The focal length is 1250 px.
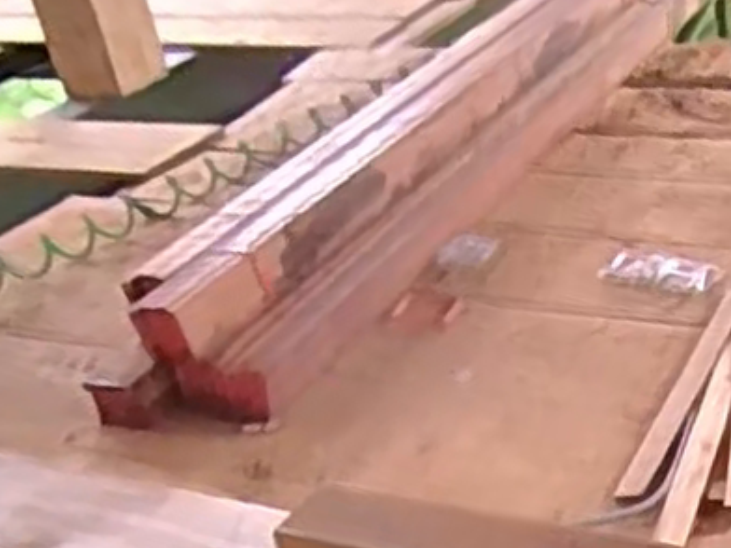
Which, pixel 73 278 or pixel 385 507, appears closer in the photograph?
pixel 385 507

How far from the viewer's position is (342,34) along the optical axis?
2718mm

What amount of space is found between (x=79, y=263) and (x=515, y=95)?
2.185ft

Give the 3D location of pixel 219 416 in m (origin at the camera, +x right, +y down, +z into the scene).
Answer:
(-0.147, 0.152, 1.392)

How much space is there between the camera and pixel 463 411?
1.33 metres

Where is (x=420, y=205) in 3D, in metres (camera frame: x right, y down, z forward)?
(0.077, -0.091, 1.707)

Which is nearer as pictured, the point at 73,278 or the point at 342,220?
the point at 342,220

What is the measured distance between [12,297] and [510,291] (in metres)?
0.66

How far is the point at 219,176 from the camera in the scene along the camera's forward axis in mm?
2035

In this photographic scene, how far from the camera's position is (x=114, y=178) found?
7.357 feet

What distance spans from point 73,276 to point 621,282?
2.452 ft

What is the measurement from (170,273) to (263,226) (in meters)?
0.13

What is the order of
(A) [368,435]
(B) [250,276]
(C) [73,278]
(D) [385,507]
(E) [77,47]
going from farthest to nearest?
(E) [77,47] → (C) [73,278] → (B) [250,276] → (A) [368,435] → (D) [385,507]

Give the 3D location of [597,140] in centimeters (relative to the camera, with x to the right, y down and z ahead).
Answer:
(36.2, -21.2, 194.9)

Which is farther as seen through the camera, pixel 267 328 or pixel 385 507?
pixel 267 328

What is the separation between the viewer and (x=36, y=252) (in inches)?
73.19

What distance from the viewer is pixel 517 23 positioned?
82.02 inches

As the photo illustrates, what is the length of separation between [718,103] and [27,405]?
1.11 metres

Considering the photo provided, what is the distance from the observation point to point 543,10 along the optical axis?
7.023 feet

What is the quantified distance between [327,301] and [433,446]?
0.29 metres

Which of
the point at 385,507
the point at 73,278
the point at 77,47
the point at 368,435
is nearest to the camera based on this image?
the point at 385,507

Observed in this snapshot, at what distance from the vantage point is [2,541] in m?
1.14

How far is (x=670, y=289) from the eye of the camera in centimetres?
145.8
